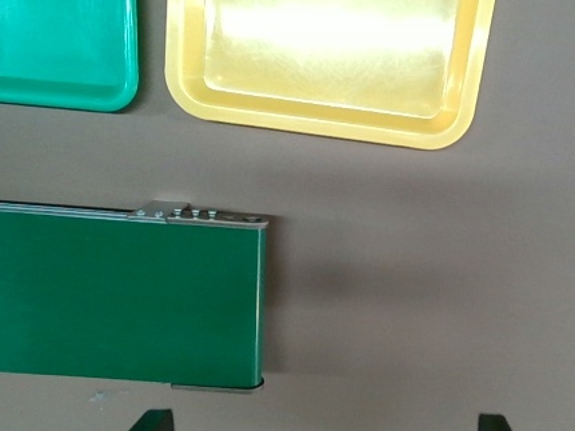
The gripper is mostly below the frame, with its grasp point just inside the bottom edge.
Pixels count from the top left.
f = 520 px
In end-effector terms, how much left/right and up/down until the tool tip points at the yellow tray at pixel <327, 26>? Move 1.9 cm left and 21.1 cm up to align with the yellow tray at pixel <327, 26>.
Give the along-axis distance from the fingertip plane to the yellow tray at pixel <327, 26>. About 31.3 cm, forward only.
